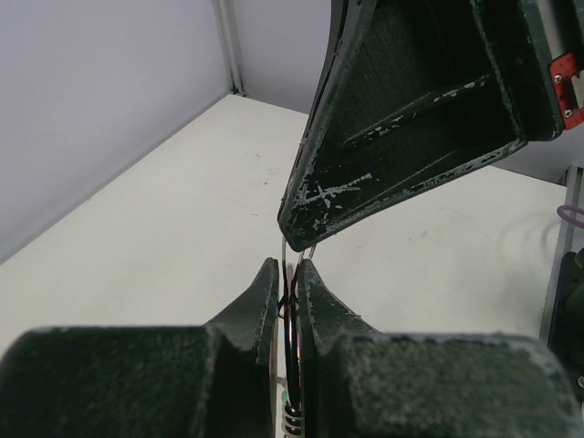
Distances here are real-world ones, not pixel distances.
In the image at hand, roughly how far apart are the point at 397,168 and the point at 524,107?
0.133 feet

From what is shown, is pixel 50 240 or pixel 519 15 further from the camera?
pixel 50 240

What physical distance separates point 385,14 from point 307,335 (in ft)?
0.316

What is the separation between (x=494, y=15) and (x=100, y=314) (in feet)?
1.713

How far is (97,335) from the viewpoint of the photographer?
3.4 centimetres

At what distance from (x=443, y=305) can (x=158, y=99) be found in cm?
64.4

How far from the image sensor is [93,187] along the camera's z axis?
659 mm

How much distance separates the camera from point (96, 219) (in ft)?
1.952

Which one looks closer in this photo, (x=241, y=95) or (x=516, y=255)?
(x=516, y=255)

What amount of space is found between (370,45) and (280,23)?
71.3 centimetres

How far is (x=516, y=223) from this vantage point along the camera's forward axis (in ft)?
1.746

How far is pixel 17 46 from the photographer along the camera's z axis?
0.493m

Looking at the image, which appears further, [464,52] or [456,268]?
[456,268]

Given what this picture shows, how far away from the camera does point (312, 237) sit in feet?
0.413

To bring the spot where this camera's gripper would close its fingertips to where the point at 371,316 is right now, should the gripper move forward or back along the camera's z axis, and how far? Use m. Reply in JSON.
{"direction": "forward", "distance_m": 0.300}

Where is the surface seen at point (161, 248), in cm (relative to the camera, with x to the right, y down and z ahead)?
(-20.0, 4.0, 54.4)

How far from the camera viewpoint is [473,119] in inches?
4.68

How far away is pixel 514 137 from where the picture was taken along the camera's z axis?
0.364 feet

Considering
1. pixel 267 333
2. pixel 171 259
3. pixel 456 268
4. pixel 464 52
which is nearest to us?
pixel 267 333

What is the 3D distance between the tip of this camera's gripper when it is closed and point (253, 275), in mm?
361

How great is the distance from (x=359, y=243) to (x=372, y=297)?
0.299ft

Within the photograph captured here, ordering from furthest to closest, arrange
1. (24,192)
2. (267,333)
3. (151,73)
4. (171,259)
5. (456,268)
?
(151,73), (24,192), (171,259), (456,268), (267,333)

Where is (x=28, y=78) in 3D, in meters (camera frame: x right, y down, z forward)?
(-0.386, -0.210, 0.517)

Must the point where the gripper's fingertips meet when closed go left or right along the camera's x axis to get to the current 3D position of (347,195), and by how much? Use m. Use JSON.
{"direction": "right", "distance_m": 0.019}

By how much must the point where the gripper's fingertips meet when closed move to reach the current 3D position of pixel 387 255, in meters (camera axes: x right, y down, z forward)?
(0.135, 0.029, 0.359)

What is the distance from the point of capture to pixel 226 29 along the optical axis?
790 mm

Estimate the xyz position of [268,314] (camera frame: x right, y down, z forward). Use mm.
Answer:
(-6, 22, 88)
